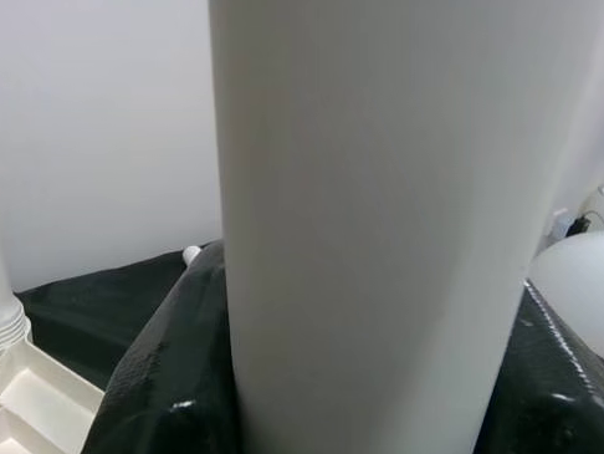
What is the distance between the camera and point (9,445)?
34.4 cm
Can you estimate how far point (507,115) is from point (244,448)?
5.1 cm
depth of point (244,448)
6.5 cm
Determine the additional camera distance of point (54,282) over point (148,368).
43.1 cm
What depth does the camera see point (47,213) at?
46.4 cm
